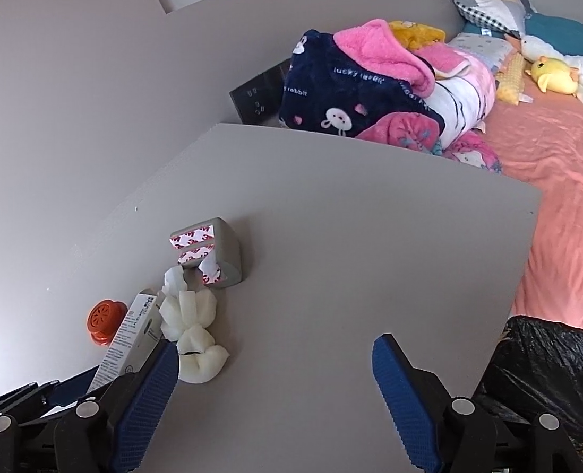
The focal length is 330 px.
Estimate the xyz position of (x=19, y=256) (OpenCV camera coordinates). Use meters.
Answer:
(-0.388, 0.020, 0.346)

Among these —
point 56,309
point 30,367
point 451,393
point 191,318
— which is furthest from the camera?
point 56,309

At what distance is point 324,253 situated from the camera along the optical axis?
0.26 metres

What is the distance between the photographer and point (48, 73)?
30.1cm

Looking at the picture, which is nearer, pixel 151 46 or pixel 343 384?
pixel 343 384

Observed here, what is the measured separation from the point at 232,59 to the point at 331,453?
57.9 cm

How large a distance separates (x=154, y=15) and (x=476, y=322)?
54.7 cm

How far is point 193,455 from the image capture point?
17.0cm

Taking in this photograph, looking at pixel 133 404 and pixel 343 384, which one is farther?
pixel 343 384

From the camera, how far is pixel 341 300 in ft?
0.74

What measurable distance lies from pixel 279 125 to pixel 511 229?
0.50 m

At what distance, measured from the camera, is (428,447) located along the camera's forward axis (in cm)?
6.1

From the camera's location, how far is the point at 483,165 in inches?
21.52

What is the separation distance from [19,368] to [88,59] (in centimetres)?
41.6

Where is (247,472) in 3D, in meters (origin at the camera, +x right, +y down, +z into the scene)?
(-0.025, 0.140, 0.156)

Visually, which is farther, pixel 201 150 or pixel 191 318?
pixel 201 150

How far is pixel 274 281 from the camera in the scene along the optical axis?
0.840 feet

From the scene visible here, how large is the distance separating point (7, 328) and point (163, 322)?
0.33 m

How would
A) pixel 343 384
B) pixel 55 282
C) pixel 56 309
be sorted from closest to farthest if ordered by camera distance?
pixel 343 384 < pixel 56 309 < pixel 55 282

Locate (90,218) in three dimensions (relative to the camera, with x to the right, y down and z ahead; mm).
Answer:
(-300, -32, 423)

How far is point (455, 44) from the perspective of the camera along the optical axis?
3.490ft

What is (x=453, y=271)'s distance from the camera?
0.21 meters

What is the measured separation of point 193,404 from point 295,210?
19.4 centimetres
